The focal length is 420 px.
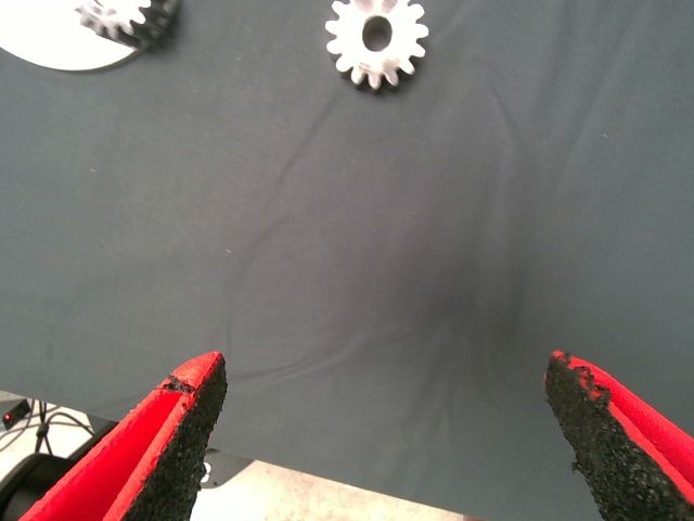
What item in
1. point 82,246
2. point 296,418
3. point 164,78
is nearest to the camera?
point 164,78

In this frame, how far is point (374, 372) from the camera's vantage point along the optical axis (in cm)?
29.2

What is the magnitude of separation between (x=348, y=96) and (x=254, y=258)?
4.58 inches

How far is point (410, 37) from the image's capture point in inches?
8.15

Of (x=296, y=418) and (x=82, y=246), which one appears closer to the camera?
(x=82, y=246)

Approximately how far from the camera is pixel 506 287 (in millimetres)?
273

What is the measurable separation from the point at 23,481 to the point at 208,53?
57.8cm

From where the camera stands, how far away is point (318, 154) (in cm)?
25.1

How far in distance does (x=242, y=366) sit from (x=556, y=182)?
9.42 inches

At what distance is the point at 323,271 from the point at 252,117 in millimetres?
104

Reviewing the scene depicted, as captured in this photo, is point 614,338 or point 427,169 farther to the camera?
point 614,338

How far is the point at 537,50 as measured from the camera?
0.234 metres

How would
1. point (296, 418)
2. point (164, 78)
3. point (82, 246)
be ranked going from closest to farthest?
point (164, 78) < point (82, 246) < point (296, 418)

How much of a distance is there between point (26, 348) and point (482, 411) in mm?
324

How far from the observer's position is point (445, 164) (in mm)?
252

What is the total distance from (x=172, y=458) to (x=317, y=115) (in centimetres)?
21.0

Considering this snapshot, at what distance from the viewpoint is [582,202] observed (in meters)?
0.257

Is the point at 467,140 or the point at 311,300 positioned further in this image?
the point at 311,300

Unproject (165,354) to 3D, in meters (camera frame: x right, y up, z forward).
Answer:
(-0.131, -0.069, 0.287)

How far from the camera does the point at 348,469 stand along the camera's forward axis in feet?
1.042

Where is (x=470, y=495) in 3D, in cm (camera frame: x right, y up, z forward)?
(9.1, -18.7, 32.1)

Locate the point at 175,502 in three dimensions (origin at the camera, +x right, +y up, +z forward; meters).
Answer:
(-0.031, -0.043, 0.073)

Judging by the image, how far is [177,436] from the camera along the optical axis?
0.237 ft
